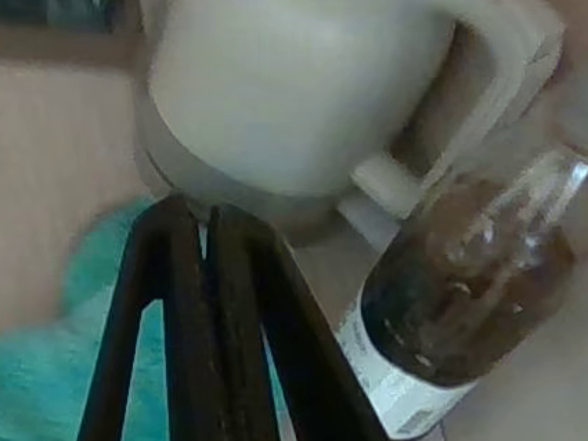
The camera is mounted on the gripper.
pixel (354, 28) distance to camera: 39.2 cm
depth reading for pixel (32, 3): 55.9 cm
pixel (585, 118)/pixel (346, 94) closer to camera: pixel (585, 118)
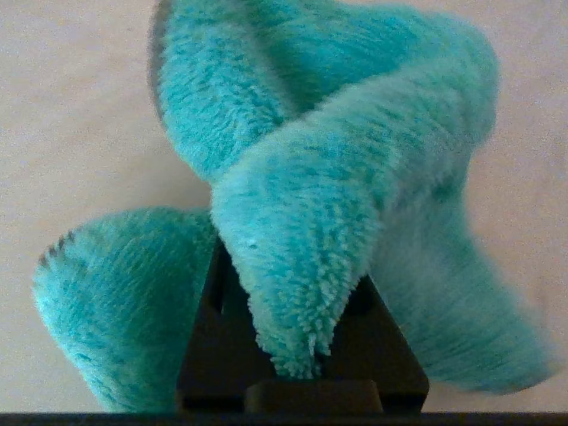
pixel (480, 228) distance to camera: 15.9 cm
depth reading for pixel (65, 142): 12.5 cm
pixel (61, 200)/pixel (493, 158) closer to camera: pixel (61, 200)
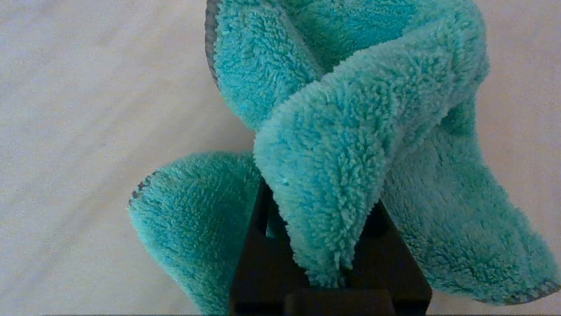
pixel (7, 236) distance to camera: 11.7 cm
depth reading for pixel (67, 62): 14.6 cm
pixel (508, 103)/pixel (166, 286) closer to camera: pixel (166, 286)
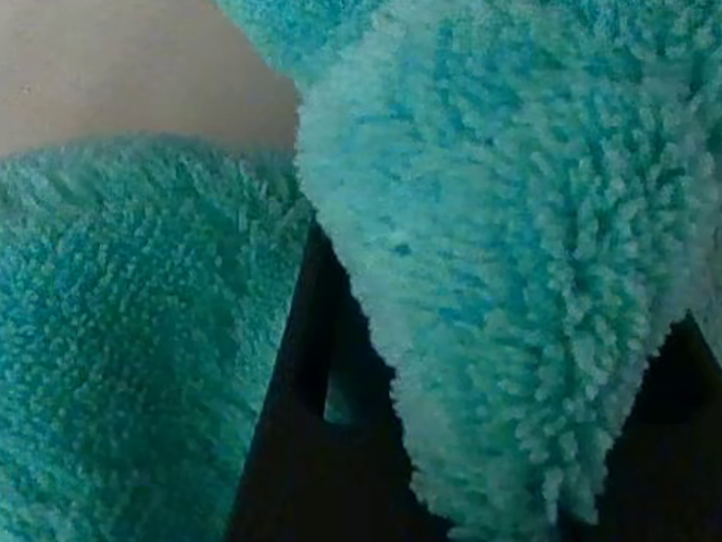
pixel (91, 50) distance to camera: 13.6 cm
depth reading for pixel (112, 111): 13.5 cm
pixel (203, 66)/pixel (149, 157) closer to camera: pixel (149, 157)
